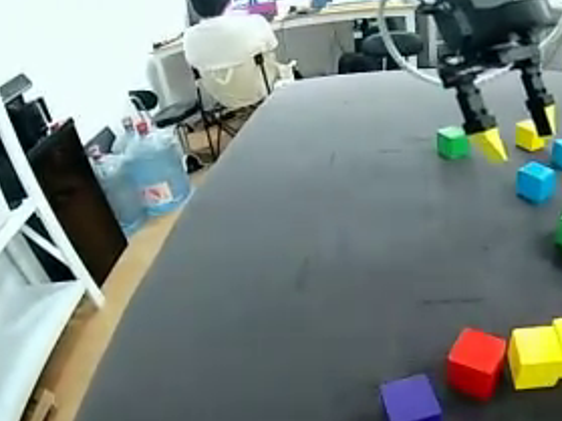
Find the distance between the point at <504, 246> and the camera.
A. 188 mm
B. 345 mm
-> B
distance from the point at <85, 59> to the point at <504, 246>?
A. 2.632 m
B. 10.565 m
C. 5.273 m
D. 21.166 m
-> A
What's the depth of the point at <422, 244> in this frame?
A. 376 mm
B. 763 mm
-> A
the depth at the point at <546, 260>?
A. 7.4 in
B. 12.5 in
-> B
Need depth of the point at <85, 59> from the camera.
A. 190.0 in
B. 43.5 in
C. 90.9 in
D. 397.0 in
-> C
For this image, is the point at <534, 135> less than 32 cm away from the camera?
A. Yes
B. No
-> B
